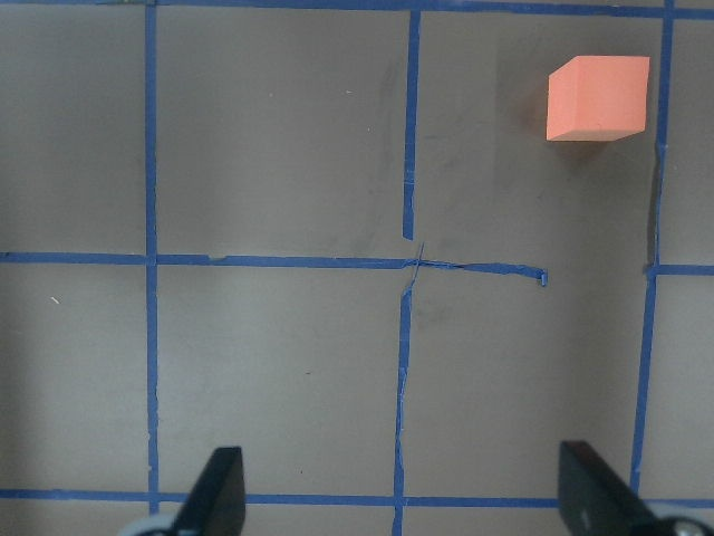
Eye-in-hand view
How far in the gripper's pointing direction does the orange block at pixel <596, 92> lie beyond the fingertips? The gripper's remaining advance to be level with the orange block at pixel <596, 92> is 11.3 in.
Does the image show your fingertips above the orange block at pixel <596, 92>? No.
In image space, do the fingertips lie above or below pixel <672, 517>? The fingertips appear above pixel <672, 517> in the image.
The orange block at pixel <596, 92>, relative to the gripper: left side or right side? For alignment with the orange block at pixel <596, 92>, the direction of travel is right.
